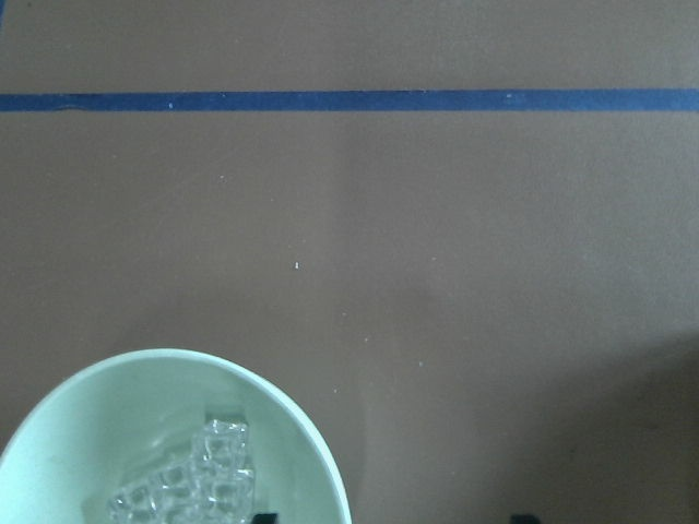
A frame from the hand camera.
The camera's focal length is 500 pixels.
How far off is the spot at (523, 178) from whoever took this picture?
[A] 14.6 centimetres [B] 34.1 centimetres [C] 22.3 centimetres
C
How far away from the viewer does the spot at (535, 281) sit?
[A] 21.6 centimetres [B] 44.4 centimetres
A
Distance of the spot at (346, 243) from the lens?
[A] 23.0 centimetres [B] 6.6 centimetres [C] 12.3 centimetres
A
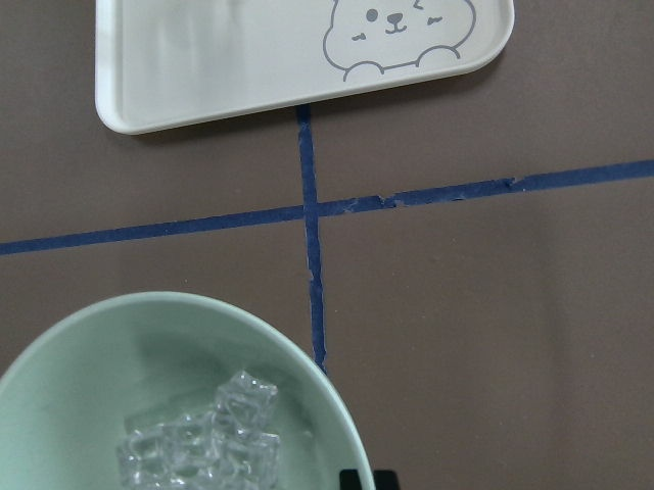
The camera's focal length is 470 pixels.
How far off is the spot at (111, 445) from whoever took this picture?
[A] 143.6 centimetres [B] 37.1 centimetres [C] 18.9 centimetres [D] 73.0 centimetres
C
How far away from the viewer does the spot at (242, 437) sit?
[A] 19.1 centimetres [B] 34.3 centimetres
A
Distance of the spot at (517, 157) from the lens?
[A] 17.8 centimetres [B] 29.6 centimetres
B
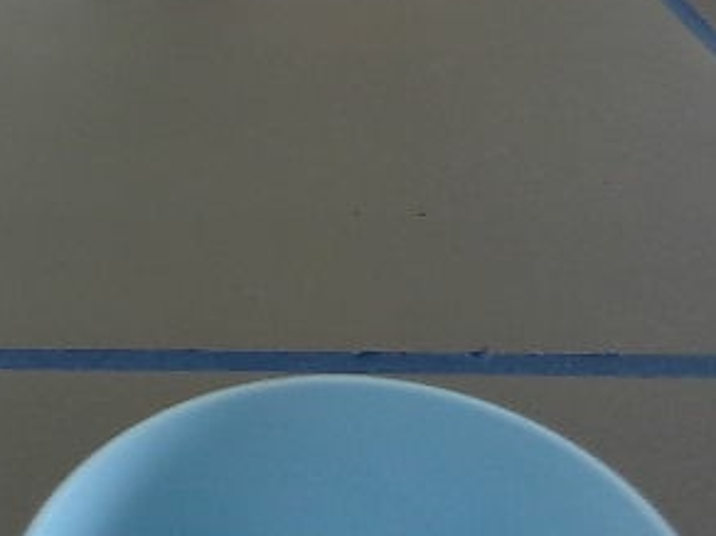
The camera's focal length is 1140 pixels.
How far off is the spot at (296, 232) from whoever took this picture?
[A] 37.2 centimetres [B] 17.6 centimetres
A
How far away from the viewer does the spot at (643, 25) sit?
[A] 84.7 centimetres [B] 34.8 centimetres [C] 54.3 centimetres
C
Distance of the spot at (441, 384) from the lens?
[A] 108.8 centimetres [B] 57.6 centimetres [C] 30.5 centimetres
C
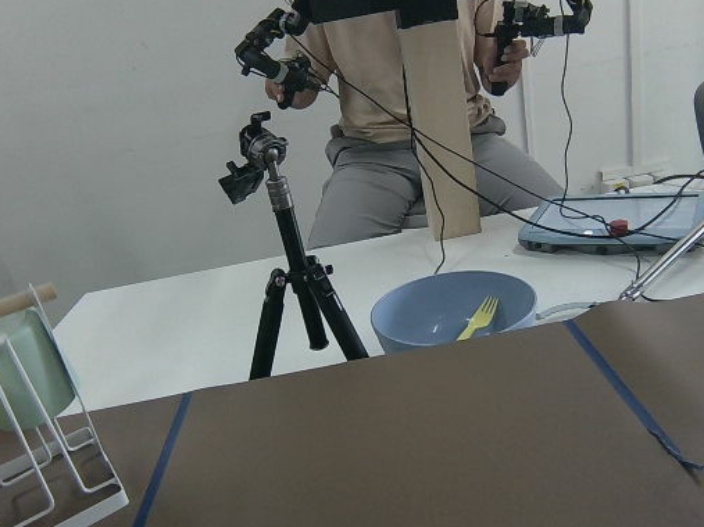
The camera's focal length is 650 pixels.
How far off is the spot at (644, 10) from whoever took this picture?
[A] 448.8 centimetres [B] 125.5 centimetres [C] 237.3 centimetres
C
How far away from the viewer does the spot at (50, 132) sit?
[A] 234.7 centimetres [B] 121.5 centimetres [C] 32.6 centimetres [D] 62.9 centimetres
A
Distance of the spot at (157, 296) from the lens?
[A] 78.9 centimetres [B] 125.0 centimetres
B
